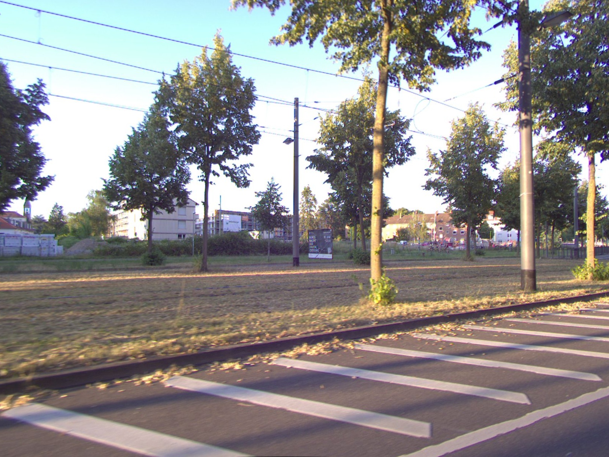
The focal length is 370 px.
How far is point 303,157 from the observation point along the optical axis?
70.7 feet

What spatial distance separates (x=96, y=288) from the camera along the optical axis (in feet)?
31.4

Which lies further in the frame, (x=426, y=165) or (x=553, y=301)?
(x=426, y=165)

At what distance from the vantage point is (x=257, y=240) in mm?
43772

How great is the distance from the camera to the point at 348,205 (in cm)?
3831

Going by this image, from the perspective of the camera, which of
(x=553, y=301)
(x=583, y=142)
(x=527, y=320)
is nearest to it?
(x=527, y=320)

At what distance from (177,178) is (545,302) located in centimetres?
2516

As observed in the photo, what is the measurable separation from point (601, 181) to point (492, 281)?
17.5ft

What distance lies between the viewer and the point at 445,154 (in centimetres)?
2720

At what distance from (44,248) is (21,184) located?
1588 centimetres

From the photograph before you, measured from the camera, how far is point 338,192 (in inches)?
1457

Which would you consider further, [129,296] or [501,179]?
[501,179]

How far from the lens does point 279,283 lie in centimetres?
1100

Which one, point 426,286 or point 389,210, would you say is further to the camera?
point 389,210

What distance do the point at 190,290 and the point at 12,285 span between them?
521 cm

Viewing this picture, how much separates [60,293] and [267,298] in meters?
5.07

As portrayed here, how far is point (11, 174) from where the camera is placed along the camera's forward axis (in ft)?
69.8

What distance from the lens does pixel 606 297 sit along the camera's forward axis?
31.6 ft

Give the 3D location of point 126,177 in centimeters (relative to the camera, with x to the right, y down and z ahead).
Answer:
(-1192, -326, 2450)

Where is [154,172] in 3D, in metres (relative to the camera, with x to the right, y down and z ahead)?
(-11.45, -4.08, 27.97)

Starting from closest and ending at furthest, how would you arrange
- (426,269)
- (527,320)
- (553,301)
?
(527,320)
(553,301)
(426,269)

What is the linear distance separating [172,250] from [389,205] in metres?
22.7

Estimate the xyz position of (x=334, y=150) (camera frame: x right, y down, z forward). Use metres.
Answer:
(1.73, -4.34, 21.90)
